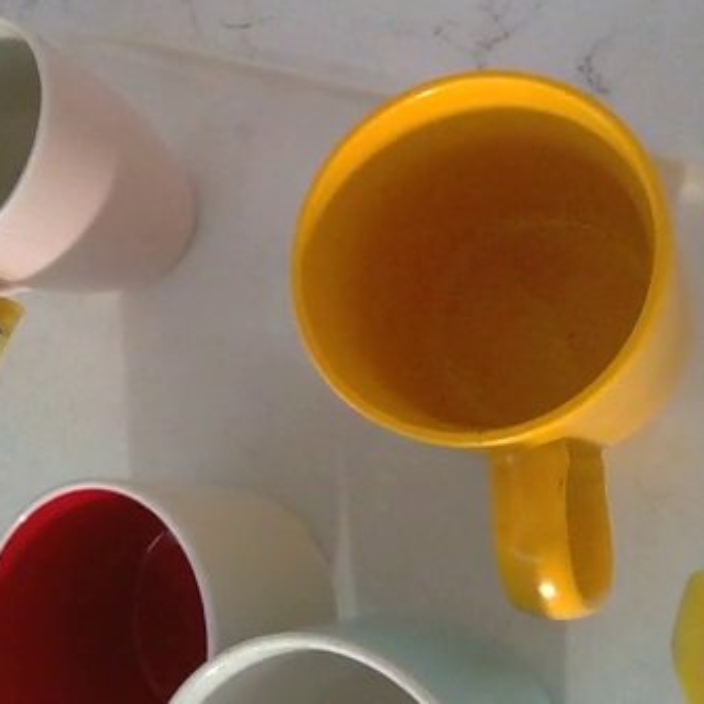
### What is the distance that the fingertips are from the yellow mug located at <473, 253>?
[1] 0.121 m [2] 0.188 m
[2] 0.188 m

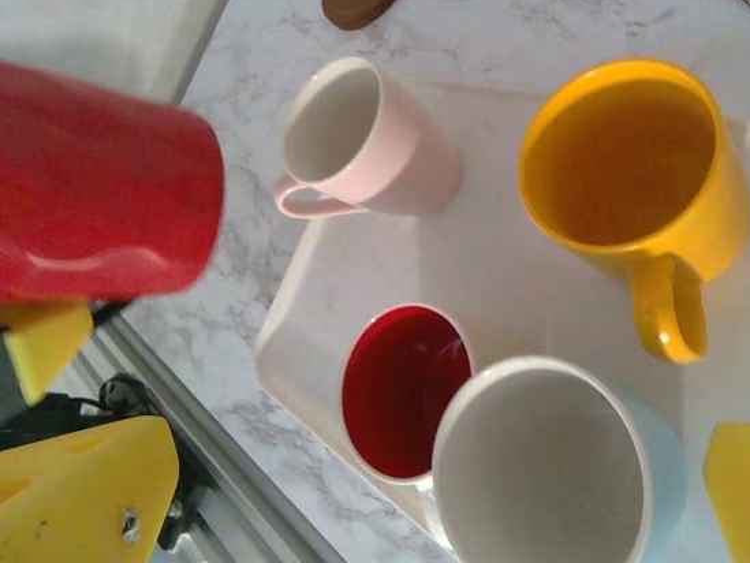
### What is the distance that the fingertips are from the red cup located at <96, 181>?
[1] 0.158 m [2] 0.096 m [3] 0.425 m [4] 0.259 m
[1] 0.158 m

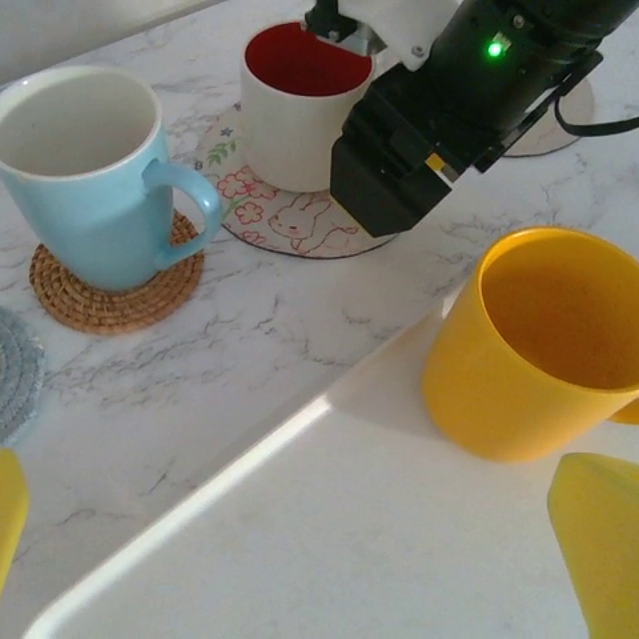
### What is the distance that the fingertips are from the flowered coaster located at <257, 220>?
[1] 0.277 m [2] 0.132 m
[1] 0.277 m

